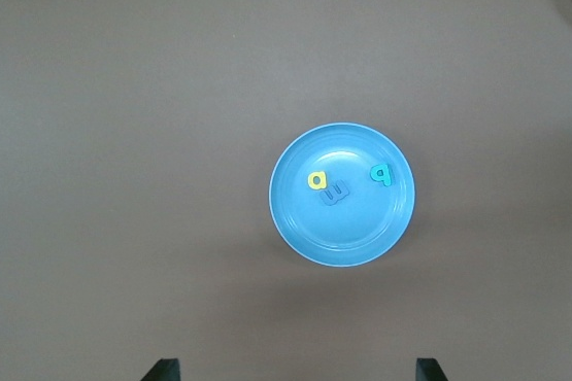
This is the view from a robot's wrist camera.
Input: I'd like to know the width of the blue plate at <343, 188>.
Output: 20 cm
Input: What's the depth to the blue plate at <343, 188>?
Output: 56 cm
